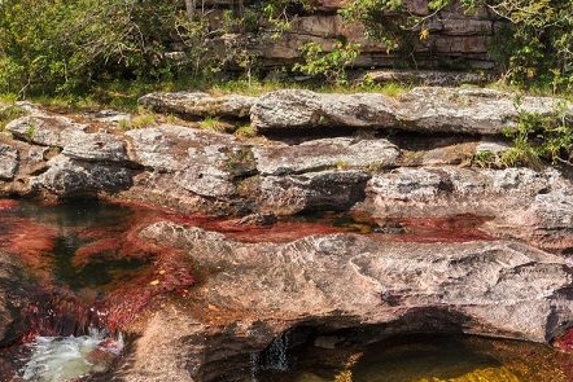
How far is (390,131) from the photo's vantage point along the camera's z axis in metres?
20.4

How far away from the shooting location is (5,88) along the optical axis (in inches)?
1024

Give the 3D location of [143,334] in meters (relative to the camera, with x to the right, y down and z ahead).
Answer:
(-2.19, 2.21, 11.33)

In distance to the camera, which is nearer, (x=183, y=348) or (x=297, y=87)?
(x=183, y=348)

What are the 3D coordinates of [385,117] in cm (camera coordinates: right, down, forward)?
(266, -195, 1998)

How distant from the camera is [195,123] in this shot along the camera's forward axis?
21.9m

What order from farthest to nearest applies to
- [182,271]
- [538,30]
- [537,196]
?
1. [538,30]
2. [537,196]
3. [182,271]

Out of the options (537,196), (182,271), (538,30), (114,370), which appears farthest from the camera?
(538,30)

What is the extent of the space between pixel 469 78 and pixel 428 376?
1579 centimetres

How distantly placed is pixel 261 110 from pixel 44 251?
24.7 feet

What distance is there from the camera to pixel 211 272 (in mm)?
13377

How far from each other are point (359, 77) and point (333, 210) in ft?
27.8

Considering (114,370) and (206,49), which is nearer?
(114,370)

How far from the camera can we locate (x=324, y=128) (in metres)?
20.6

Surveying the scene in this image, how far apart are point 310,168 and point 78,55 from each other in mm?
10449

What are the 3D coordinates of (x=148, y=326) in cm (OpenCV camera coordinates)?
(-213, 211, 1145)

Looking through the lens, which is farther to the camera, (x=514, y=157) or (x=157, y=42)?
(x=157, y=42)

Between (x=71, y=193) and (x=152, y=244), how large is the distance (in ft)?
17.0

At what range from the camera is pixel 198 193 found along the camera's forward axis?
18582 mm

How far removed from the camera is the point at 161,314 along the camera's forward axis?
460 inches

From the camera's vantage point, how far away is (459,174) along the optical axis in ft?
61.9

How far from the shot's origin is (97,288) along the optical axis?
13.2 m

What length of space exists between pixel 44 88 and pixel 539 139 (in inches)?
640
